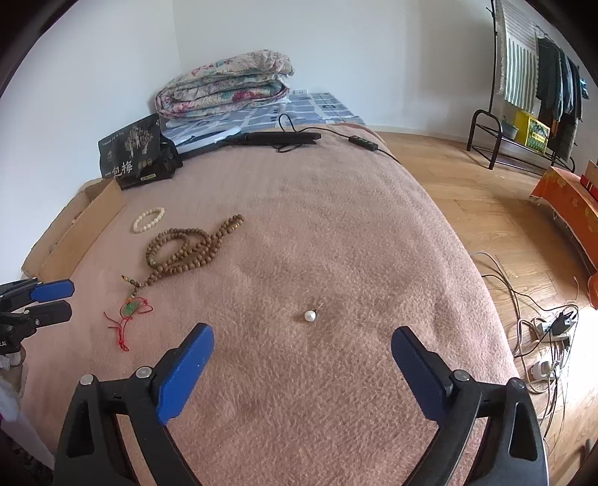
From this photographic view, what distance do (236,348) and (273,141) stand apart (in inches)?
17.08

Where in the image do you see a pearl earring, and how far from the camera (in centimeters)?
[309, 316], 18.0 centimeters

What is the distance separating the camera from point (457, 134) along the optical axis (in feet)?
4.583

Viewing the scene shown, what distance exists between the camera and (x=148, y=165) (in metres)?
0.389

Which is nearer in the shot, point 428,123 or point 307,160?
point 307,160

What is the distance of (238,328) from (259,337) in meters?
0.020

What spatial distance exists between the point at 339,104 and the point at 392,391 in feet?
3.626

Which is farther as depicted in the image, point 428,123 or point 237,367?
point 428,123

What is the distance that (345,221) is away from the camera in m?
0.257

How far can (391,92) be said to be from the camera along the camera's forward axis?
4.098 feet

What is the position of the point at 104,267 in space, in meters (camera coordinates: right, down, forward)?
(-0.284, 0.011, 0.243)

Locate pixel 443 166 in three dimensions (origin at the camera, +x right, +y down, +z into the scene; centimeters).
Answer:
(82.9, -53.9, 106.6)

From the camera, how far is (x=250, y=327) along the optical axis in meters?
0.179

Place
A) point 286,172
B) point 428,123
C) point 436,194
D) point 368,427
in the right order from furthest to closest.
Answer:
point 428,123, point 436,194, point 286,172, point 368,427

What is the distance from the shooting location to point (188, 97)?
0.868 meters

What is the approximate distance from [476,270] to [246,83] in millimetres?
1203

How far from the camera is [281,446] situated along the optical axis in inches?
4.51

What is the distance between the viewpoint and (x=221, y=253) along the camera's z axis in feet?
0.788
